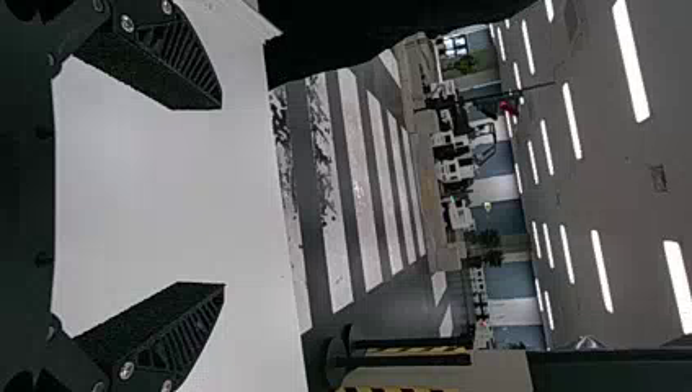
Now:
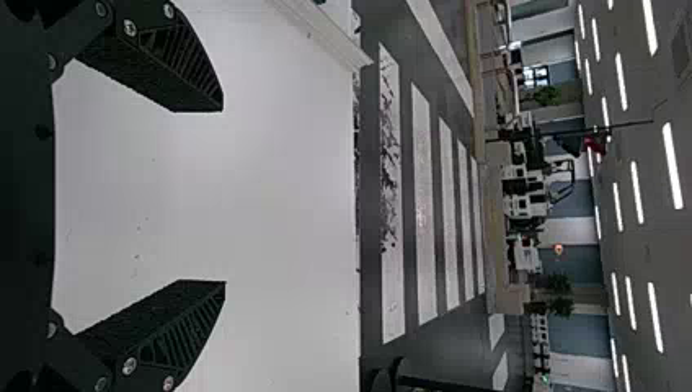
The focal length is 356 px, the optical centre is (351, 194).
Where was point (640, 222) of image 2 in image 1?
[551, 174]
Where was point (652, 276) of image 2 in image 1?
[562, 219]
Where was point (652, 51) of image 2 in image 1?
[549, 17]
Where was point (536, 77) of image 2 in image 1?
[456, 46]
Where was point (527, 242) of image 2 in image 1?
[460, 203]
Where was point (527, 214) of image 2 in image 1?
[458, 177]
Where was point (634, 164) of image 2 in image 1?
[543, 122]
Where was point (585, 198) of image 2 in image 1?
[506, 157]
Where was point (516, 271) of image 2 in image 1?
[453, 231]
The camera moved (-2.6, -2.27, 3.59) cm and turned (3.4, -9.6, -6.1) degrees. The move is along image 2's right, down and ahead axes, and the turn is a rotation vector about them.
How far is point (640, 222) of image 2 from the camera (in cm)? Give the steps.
In image 1: (551, 174)
Lens distortion: small
Corrected for the turn = (551, 174) rotated by (-3.4, 9.6, 6.1) degrees = (638, 221)
Shift in x = 638 - 640 = -2 px, too small to triangulate
Depth by eye ≈ 702.0 cm
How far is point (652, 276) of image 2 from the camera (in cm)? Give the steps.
In image 1: (562, 219)
Lens distortion: small
Corrected for the turn = (562, 219) rotated by (-3.4, 9.6, 6.1) degrees = (649, 274)
Shift in x = 649 - 652 = -3 px, too small to triangulate
Depth by eye ≈ 663.7 cm
